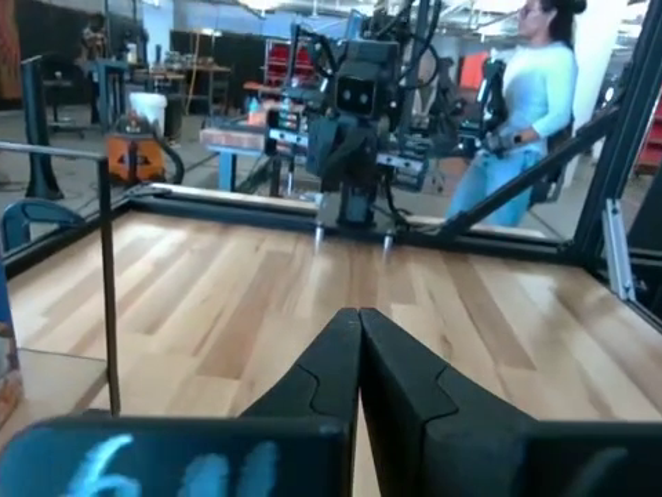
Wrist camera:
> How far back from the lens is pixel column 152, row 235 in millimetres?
632 mm.
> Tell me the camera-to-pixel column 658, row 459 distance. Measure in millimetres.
36 mm.
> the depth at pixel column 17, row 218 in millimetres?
562 mm.
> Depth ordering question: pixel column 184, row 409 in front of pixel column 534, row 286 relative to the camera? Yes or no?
Yes.
